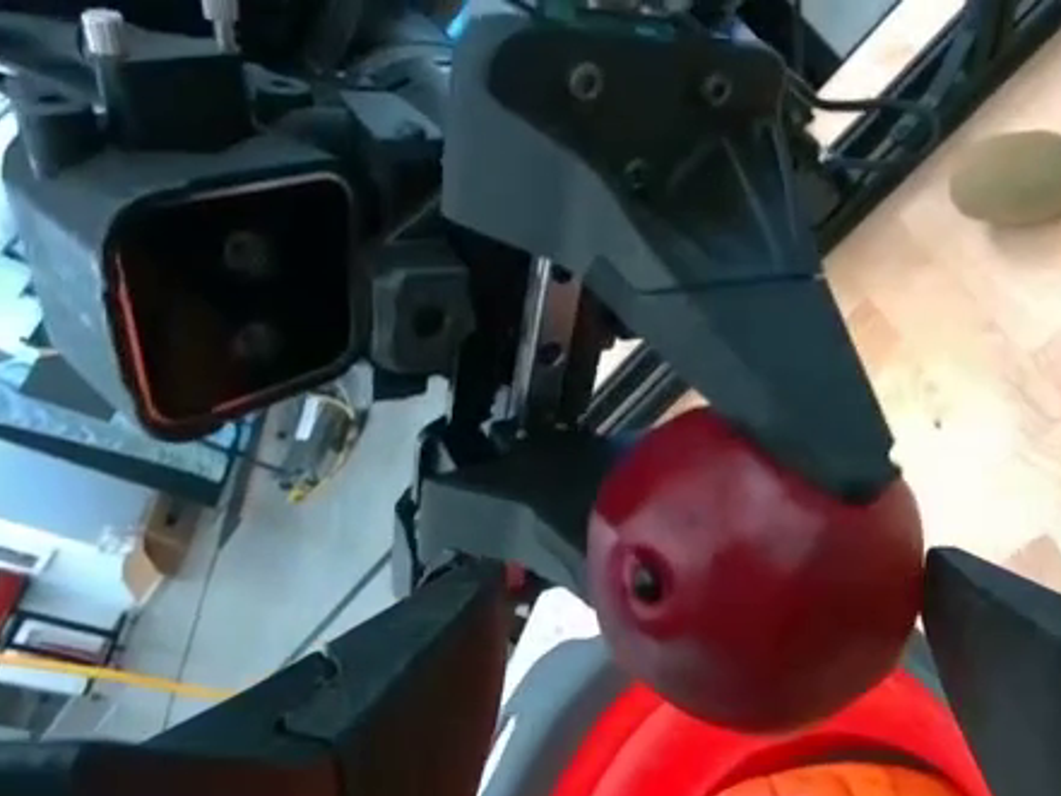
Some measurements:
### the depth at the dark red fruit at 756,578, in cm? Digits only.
9.2

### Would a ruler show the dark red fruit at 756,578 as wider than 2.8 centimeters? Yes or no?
yes

